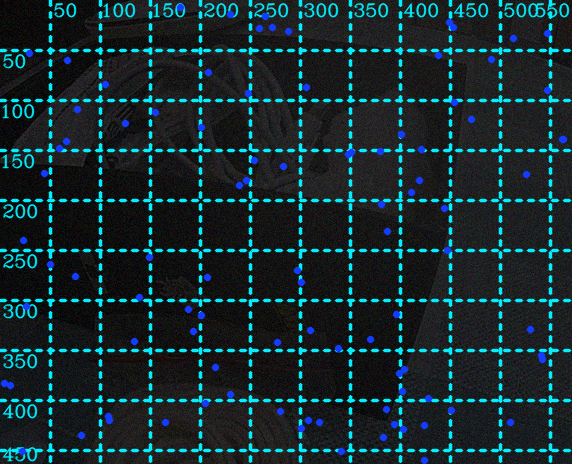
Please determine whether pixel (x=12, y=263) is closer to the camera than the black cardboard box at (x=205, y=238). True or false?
False.
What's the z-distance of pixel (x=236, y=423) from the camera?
11.8 centimeters.
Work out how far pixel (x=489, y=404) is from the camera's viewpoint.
14.0 centimeters.
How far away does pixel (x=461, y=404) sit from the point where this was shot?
14.0 centimeters.
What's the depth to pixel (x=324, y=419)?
13.7 centimeters.
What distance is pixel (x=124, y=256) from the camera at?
12.9 centimeters.
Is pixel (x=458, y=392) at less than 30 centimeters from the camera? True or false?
True.
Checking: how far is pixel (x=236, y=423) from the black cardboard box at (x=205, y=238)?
4.9 centimeters.
